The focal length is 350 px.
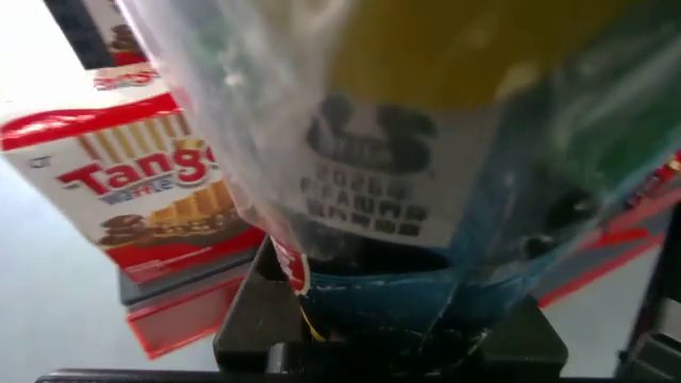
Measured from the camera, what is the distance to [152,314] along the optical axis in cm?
23.4

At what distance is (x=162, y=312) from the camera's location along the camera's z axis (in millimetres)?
235
